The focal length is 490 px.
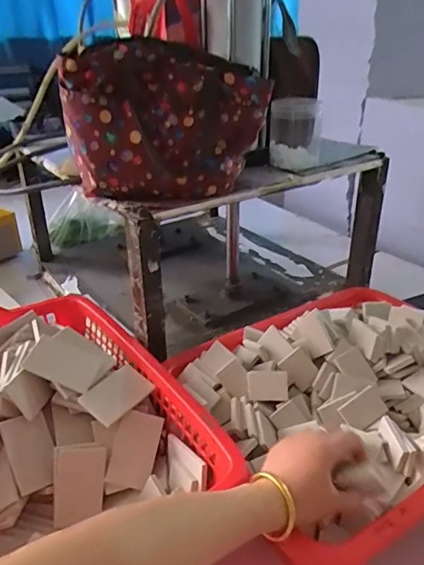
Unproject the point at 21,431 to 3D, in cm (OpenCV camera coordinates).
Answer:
(-23.1, 18.0, 58.7)

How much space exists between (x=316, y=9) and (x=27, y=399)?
883 millimetres

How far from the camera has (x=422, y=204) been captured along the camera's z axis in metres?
1.43

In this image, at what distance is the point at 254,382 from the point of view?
0.66 m

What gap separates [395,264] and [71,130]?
0.92 m

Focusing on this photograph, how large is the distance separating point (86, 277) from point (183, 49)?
60.0 cm

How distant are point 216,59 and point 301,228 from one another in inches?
32.89

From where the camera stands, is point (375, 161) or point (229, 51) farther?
point (375, 161)

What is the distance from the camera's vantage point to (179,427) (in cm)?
60.7

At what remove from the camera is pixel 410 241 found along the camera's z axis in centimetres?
149.8

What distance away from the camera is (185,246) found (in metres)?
1.19

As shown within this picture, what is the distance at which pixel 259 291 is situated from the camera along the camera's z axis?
0.95 metres

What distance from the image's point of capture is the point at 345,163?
0.80m

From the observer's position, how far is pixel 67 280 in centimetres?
106.0

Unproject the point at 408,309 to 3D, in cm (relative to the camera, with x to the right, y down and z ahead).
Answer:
(30.2, 4.2, 74.9)

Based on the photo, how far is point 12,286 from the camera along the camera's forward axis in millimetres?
1160

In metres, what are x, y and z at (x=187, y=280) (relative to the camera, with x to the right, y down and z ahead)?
(-0.052, -0.004, 1.053)

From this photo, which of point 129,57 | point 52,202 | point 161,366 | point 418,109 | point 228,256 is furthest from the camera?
point 418,109

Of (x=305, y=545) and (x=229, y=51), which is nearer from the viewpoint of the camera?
(x=305, y=545)

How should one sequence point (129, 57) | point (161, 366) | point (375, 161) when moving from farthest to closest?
point (375, 161) > point (161, 366) > point (129, 57)

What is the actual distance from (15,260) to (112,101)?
780 millimetres

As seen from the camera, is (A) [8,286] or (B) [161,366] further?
(A) [8,286]

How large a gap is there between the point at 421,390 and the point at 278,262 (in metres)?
0.52
